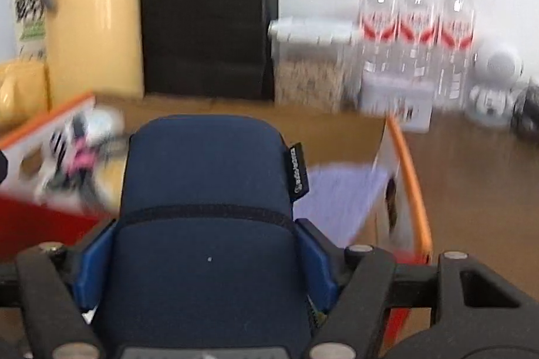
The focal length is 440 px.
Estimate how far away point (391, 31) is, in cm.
61.0
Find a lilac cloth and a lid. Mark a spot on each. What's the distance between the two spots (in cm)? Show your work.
Lilac cloth: at (344, 191), depth ~ 28.2 cm
Lid: at (288, 29), depth ~ 58.7 cm
Offset across the image ~ 17.6 cm
Depth offset = 58.7 - 28.2 = 30.5 cm
Distance = sqrt(offset across the image**2 + depth offset**2) = sqrt(17.6**2 + 30.5**2) = 35.2 cm
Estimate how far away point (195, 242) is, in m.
0.119
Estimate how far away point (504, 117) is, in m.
0.583
